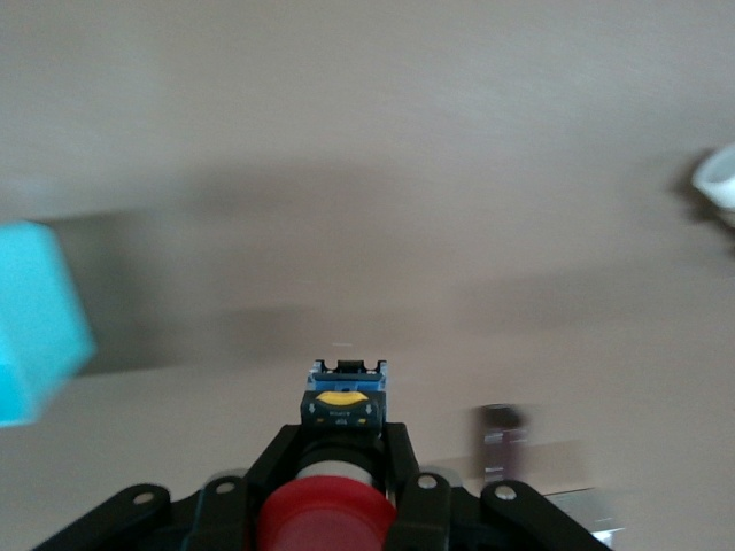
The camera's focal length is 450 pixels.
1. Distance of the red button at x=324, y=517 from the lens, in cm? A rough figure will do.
approximately 11 cm
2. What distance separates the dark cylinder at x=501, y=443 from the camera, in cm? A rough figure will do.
approximately 31 cm
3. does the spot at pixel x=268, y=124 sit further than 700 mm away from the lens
no
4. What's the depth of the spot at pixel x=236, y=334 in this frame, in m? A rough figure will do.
approximately 0.30 m
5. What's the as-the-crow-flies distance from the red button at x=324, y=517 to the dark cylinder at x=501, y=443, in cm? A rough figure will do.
approximately 23 cm
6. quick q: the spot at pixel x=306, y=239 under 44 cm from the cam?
yes
